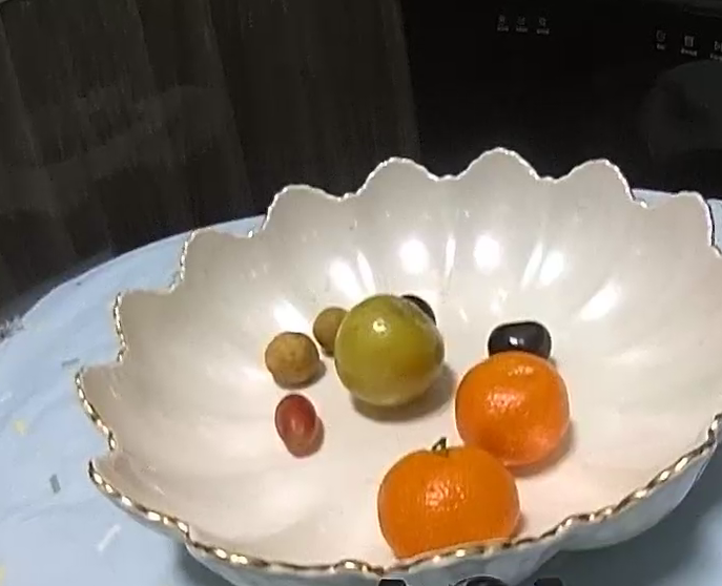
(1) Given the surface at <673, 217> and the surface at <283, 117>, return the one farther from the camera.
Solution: the surface at <283, 117>
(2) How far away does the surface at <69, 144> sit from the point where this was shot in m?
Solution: around 0.636 m
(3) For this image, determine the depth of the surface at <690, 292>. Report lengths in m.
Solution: around 0.257 m
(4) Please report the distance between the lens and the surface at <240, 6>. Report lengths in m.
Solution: around 0.681 m
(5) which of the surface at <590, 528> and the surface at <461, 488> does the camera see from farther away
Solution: the surface at <461, 488>
